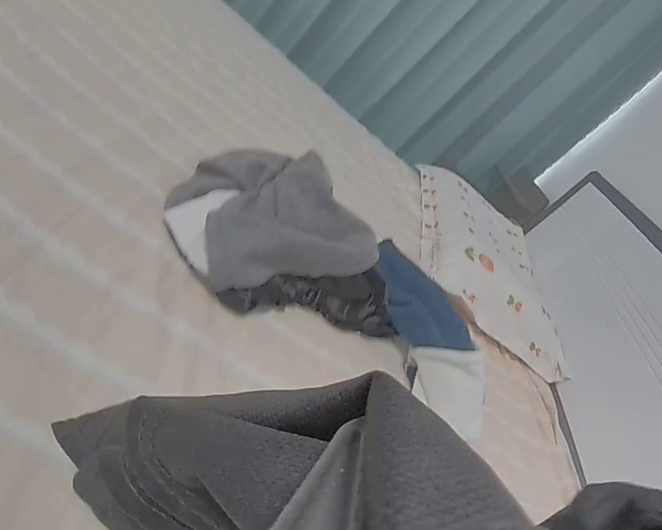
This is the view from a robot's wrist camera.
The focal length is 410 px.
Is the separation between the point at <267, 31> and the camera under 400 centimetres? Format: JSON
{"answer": true}

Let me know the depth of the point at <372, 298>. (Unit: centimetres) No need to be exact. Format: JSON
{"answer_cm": 55}

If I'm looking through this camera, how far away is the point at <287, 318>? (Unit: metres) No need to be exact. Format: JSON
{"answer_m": 0.50}

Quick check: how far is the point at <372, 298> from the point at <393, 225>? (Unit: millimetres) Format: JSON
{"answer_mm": 382}

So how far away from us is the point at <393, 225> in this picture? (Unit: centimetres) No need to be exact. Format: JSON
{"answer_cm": 90}

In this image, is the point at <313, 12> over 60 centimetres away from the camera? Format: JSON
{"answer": true}

